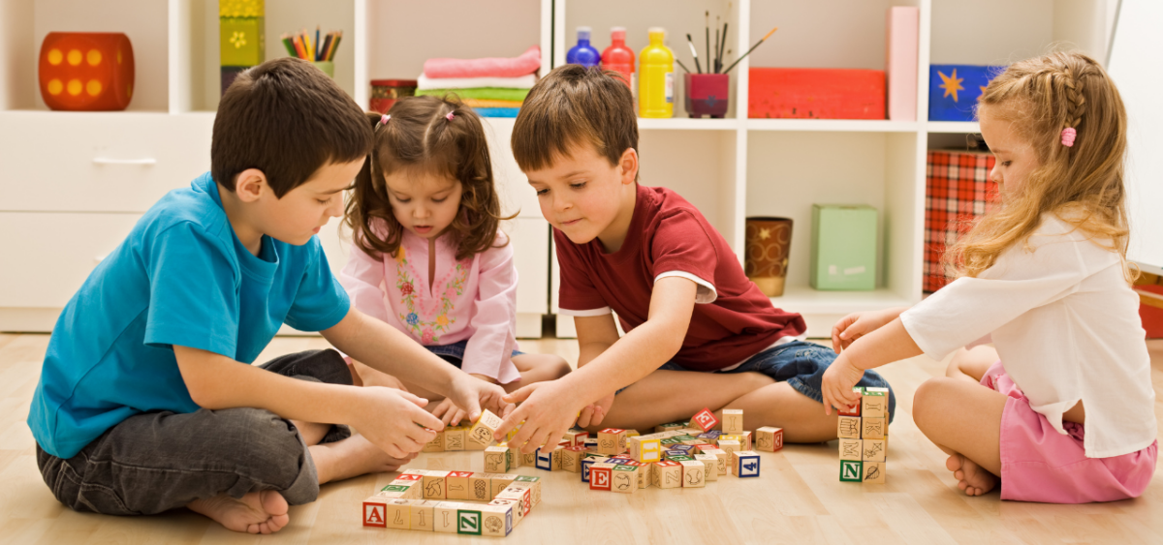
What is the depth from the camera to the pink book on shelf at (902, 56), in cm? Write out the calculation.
Edge pixels: (903, 6), (900, 120)
True span across the view ≈ 28.9 cm
Span in the image = √((903 − 900)² + (120 − 6)²) = 114 px
Focal length ≈ 970 px
Depth = focal length × true span / span in the image = 970 × 28.9 / 114 = 245.9 cm
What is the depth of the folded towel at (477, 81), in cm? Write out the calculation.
Edge pixels: (416, 80), (536, 80)
True span across the view ≈ 28.6 cm
Span in the image = 536 − 416 = 120 px
Depth = focal length × true span / span in the image = 970 × 28.6 / 120 = 231.2 cm
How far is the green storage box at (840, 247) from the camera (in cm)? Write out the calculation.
Edge pixels: (843, 205), (843, 290)
True span across the view ≈ 23.1 cm
Span in the image = 290 − 205 = 85 px
Depth = focal length × true span / span in the image = 970 × 23.1 / 85 = 263.6 cm
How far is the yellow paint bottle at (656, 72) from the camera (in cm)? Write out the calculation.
Edge pixels: (657, 27), (655, 118)
True span across the view ≈ 22.8 cm
Span in the image = √((657 − 655)² + (118 − 27)²) = 91 px
Depth = focal length × true span / span in the image = 970 × 22.8 / 91 = 243.0 cm
